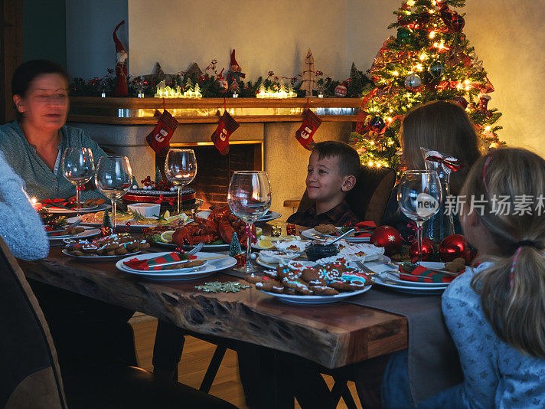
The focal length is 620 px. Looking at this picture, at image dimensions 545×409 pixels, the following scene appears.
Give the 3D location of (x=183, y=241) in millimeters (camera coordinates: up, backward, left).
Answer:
(-91, -1523, 218)

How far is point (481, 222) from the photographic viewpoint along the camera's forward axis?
1.14 metres

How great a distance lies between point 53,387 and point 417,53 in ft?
11.9

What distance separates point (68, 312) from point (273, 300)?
1134 millimetres

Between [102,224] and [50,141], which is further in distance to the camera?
[50,141]

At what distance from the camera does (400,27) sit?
4069 mm

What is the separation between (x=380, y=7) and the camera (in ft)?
16.9

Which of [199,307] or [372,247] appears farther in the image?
[372,247]

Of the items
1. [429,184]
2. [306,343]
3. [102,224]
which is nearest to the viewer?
[306,343]

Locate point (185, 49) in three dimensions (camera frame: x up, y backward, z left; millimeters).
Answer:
(1055, -4241, 591)

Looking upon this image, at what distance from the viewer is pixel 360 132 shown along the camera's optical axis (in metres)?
4.56

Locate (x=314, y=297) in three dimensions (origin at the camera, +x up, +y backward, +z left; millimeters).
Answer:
(-153, -1026, -70)

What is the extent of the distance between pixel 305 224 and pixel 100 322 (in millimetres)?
1025

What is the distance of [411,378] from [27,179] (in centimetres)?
193

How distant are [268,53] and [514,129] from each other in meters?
1.90

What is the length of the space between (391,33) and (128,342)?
4.09 metres

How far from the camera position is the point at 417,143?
6.83 ft

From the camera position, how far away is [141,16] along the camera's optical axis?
3.96m

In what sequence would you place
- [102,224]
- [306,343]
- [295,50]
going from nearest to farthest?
[306,343] < [102,224] < [295,50]

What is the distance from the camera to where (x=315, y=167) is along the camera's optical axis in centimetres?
259

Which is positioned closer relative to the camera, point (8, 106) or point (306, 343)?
point (306, 343)

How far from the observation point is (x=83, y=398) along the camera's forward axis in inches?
50.3

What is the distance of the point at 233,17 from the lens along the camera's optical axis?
4546 millimetres
